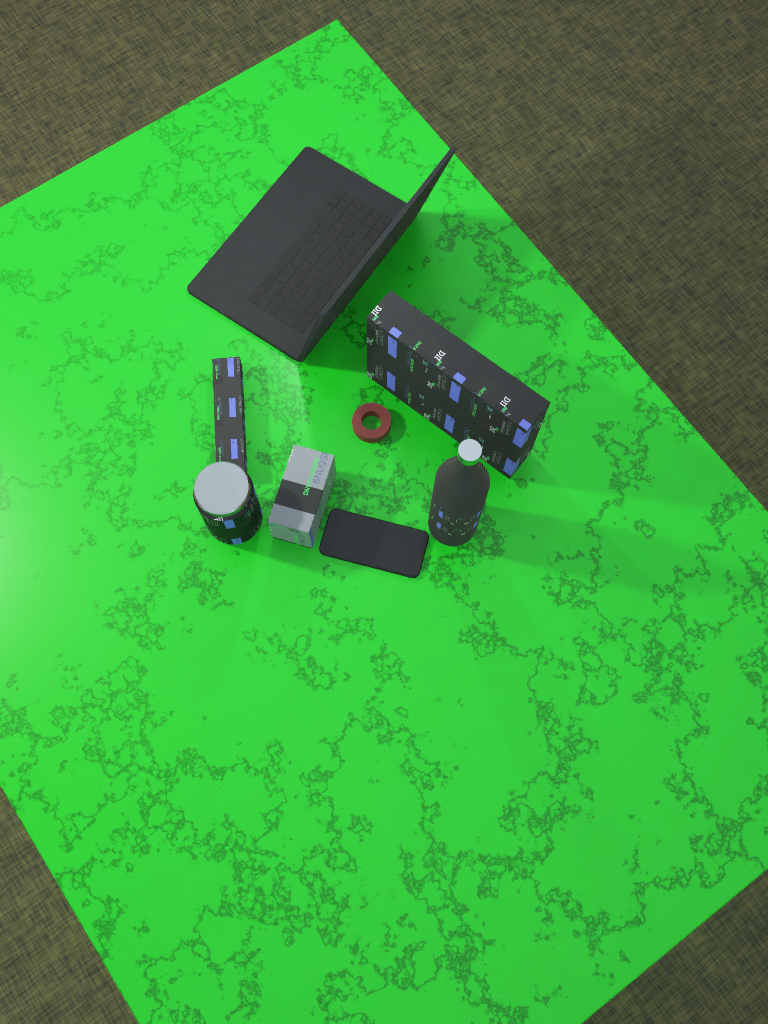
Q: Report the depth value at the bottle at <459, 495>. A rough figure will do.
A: Approximately 1.4 metres.
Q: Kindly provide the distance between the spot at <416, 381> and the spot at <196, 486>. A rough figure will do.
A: Approximately 0.4 metres.
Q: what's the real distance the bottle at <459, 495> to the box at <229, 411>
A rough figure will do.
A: Approximately 0.4 metres.
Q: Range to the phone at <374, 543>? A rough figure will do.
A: Approximately 1.6 metres.
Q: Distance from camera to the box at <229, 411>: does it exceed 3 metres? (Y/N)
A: N.
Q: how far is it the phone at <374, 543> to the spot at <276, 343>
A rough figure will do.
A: Approximately 0.4 metres.
